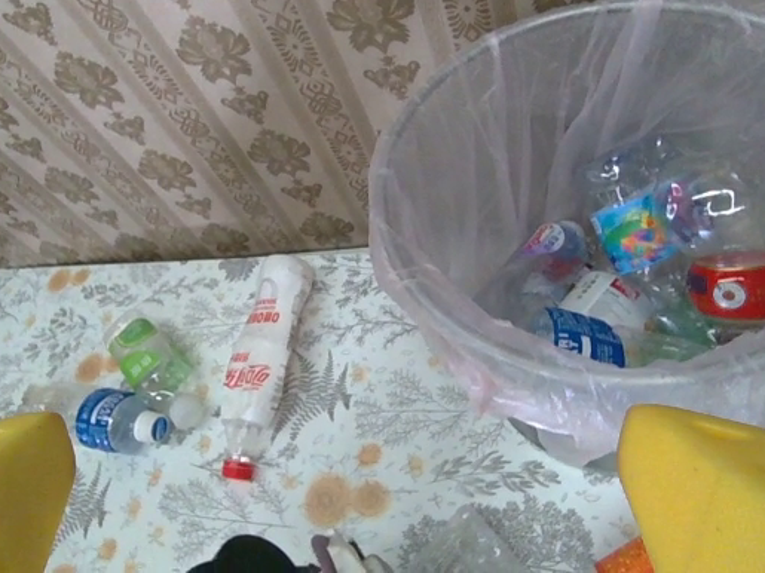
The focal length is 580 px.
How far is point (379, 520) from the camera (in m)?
0.510
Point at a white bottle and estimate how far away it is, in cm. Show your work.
Position in the image: (263, 346)
Edge pixels: (227, 477), (289, 256)
Size in the image = sqrt((289 - 227)^2 + (477 - 256)^2) = 230 px
Actual size ≈ 23.3 cm
Distance = focal length * actual size / size in the image = 580 * 23.3 / 230 = 58.8 cm
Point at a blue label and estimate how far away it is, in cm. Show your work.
Position in the image: (580, 334)
Edge pixels: (553, 327), (623, 347)
Size in the image = sqrt((623 - 553)^2 + (347 - 327)^2) = 73 px
Actual size ≈ 5.0 cm
Distance = focal length * actual size / size in the image = 580 * 5.0 / 73 = 39.7 cm
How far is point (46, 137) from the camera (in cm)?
62.4
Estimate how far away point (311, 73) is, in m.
0.501
